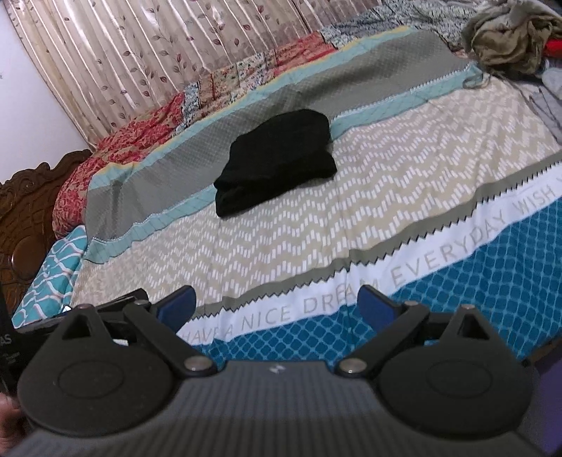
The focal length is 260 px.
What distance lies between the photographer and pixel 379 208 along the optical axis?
0.938 feet

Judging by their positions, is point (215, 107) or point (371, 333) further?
point (215, 107)

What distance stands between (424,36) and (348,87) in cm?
29.7

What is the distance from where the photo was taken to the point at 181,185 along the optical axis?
0.72 meters

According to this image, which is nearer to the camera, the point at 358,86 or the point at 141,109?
the point at 358,86

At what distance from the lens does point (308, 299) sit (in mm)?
260

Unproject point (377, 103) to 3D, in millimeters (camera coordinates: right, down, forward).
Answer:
(216, -255, 489)

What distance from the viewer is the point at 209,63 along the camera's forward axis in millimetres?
1175

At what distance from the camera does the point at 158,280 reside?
0.44 m

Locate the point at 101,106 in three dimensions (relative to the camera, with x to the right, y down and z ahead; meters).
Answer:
(-1.079, -0.719, 1.232)

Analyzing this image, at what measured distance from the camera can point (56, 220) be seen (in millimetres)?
826

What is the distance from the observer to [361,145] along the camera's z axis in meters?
0.39

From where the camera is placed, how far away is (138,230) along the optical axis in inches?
26.69

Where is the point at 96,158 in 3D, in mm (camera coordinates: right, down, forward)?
(-868, -309, 1018)

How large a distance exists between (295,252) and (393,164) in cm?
17.9

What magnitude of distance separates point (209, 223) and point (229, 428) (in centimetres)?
47.2

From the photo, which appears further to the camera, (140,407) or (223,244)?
(223,244)

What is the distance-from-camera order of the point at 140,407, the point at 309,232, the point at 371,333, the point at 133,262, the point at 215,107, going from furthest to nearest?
the point at 215,107, the point at 133,262, the point at 309,232, the point at 371,333, the point at 140,407

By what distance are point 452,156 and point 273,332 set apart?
0.30m

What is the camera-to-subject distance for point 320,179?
0.41 metres

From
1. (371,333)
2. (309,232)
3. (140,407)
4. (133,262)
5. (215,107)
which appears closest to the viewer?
(140,407)

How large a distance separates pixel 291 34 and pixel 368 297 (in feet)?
4.72

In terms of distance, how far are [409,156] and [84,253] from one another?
0.99 m
